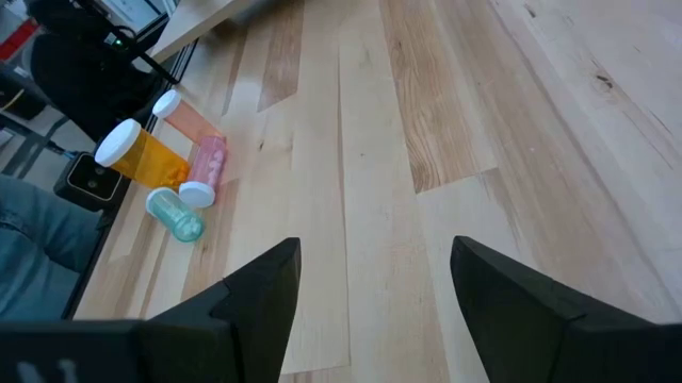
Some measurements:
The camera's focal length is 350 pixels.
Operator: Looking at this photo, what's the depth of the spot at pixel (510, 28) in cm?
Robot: Depth: 22 cm.
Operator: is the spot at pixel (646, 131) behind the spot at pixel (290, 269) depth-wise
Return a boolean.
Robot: true
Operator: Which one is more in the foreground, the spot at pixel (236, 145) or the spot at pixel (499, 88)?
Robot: The spot at pixel (499, 88), by the look of it.
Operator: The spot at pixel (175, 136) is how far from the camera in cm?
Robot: Around 40 cm.
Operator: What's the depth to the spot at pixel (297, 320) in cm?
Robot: Looks like 18 cm.
